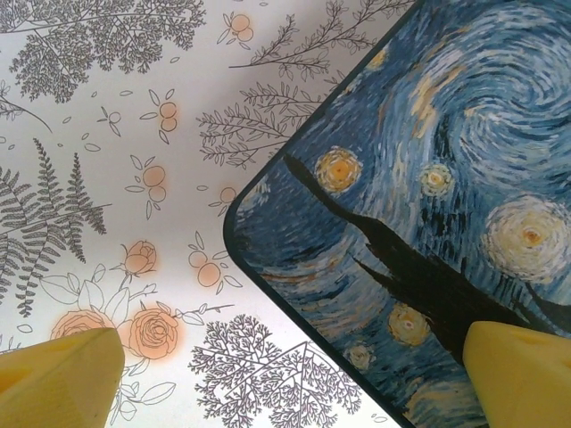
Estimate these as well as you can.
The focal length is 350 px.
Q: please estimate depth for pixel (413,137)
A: About 4 in.
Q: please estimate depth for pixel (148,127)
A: About 7 in.
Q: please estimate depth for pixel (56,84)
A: About 8 in.
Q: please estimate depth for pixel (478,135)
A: About 4 in.
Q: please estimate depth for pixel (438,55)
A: About 4 in.
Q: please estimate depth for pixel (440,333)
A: About 4 in.
